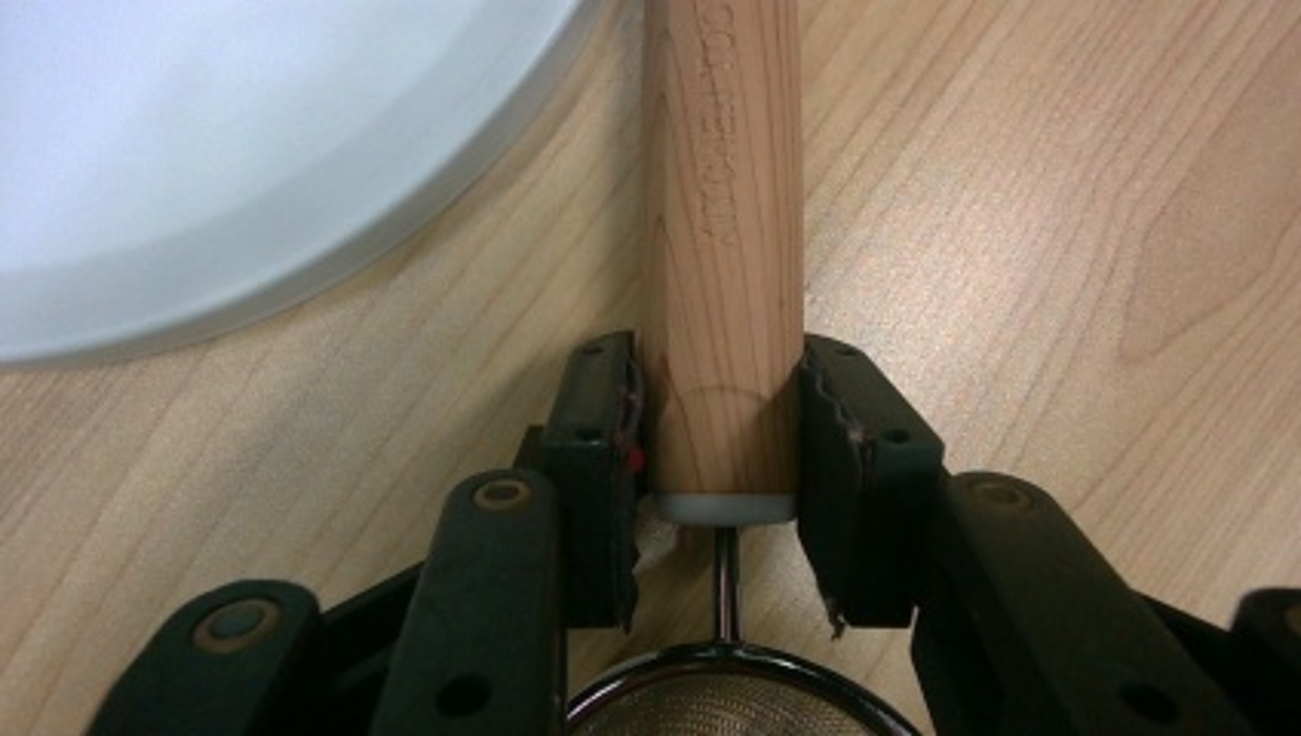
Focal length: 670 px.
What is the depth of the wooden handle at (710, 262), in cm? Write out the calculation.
True size ≈ 2.0 cm
Edge pixels: (652, 262), (799, 262)
Size in the image = 799 - 652 = 147 px
Depth = focal length × true size / size in the image = 670 × 2.0 / 147 = 9.1 cm
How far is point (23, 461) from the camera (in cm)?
10.4
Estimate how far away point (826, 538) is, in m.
0.081
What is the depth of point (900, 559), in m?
0.075
